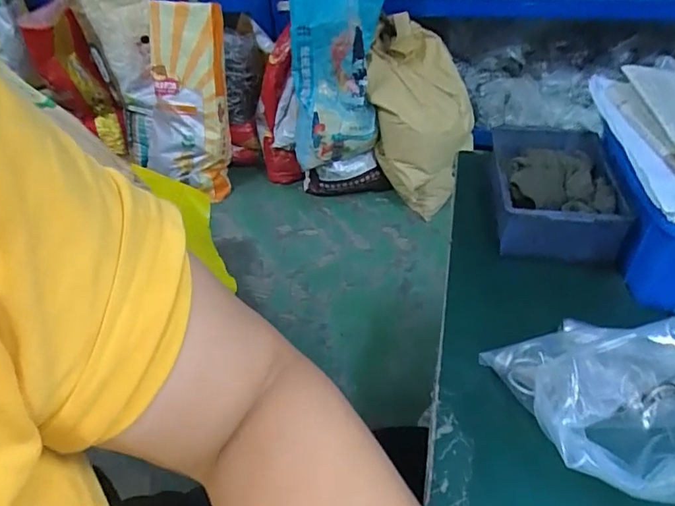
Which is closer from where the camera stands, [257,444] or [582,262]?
[257,444]

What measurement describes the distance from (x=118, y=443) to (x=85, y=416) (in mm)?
64

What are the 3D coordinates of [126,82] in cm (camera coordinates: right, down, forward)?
(-107.1, -86.8, 250.3)

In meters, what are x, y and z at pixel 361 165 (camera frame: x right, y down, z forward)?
(0.082, -0.306, 1.753)

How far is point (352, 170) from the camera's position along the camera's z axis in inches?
69.98

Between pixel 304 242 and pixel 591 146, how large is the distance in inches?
50.38

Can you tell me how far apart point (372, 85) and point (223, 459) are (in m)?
1.540

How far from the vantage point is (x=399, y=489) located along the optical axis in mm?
221

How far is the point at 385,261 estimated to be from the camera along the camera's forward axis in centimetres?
156.0

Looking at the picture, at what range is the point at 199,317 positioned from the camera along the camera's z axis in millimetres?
215

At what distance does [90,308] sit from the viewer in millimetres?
154

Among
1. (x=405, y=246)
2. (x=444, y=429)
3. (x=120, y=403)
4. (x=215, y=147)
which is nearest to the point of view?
(x=120, y=403)

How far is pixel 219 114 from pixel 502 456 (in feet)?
6.513

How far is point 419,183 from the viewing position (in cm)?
167.8

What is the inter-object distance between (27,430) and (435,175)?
1.586 metres

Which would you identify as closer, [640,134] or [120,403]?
[120,403]

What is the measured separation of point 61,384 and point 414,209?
162.2 cm

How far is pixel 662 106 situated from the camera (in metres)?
0.388

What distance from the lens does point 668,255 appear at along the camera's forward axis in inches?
13.92

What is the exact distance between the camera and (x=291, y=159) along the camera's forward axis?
196.4 cm

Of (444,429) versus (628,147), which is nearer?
(444,429)

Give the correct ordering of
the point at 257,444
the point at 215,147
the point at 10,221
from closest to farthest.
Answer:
the point at 10,221 → the point at 257,444 → the point at 215,147

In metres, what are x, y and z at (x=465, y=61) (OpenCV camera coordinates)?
(0.420, -0.633, 1.686)
